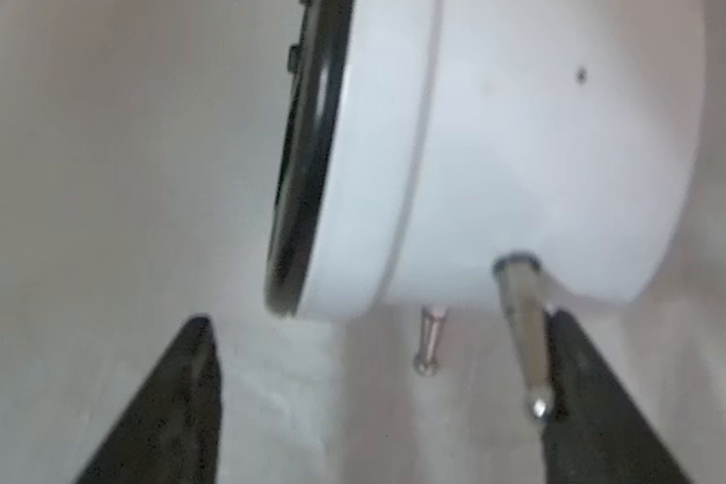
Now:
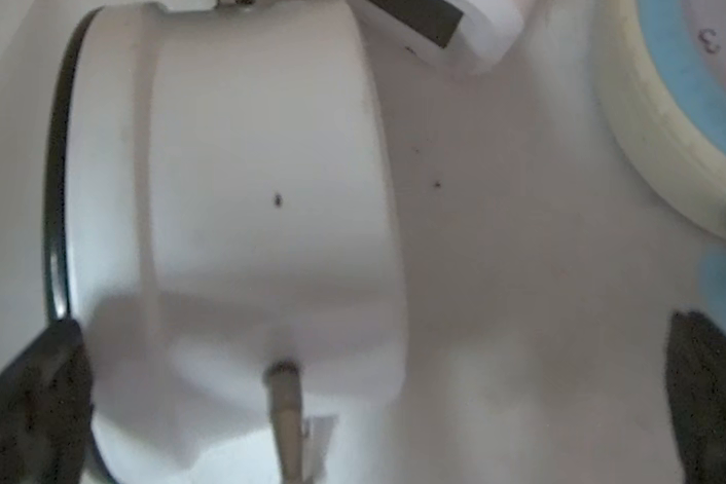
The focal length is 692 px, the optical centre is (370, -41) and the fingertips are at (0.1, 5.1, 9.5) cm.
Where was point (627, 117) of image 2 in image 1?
out of view
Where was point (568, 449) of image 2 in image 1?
out of view
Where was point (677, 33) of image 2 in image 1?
out of view
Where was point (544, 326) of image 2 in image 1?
[712, 228]
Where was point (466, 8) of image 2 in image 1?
out of view
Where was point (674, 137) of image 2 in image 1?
out of view
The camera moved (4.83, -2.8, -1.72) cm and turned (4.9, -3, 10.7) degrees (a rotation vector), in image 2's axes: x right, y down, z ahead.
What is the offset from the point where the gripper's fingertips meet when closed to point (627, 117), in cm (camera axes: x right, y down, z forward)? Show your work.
Match in image 1: out of view, so can't triangulate
Depth by eye ≈ 14.2 cm
Right of the camera ≈ 5.3 cm
Down from the camera ≈ 3.0 cm
From the fingertips = (right, down, depth) - fingertips = (5.3, 3.0, 14.2) - (0.1, 5.1, 9.5) = (5.2, -2.1, 4.7) cm
Would the fingertips close on that exact spot? no
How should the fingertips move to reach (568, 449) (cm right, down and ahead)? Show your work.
Match in image 1: out of view, so can't triangulate
Depth by eye ≈ 14.1 cm
Right of the camera ≈ 4.0 cm
Down from the camera ≈ 9.3 cm
From the fingertips = (right, down, depth) - fingertips = (4.0, 9.3, 14.1) - (0.1, 5.1, 9.5) = (3.9, 4.2, 4.6) cm
Would the fingertips close on that exact spot? no
